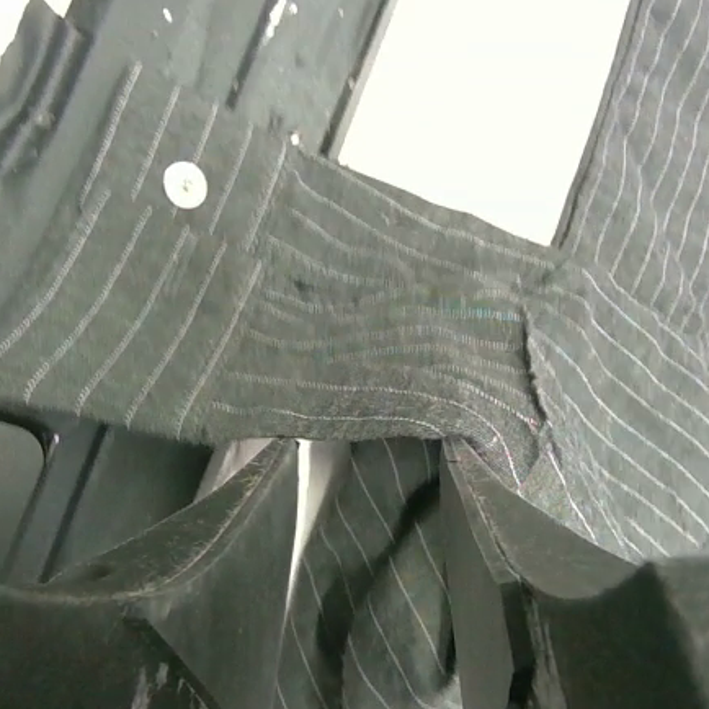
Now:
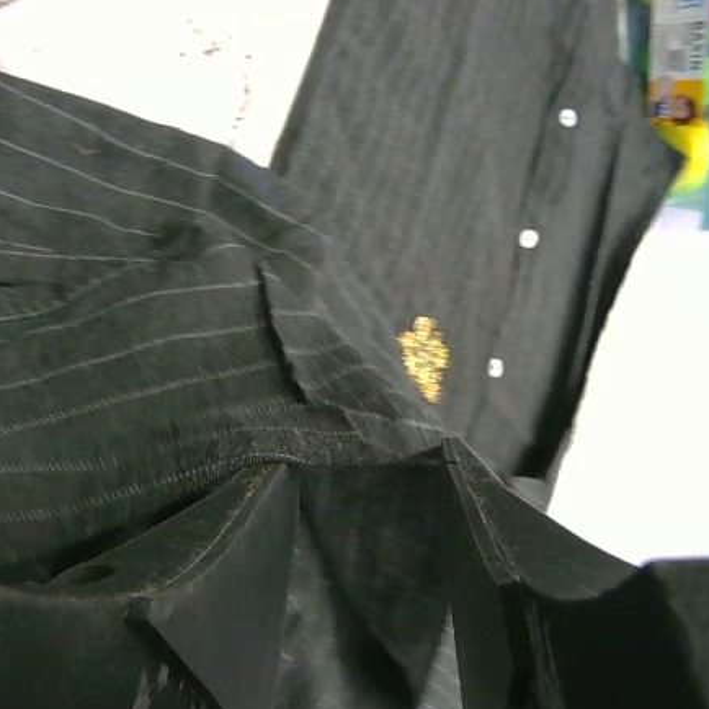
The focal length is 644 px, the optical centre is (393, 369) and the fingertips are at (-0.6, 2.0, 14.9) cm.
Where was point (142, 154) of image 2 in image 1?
[428, 223]
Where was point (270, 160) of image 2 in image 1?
[558, 222]
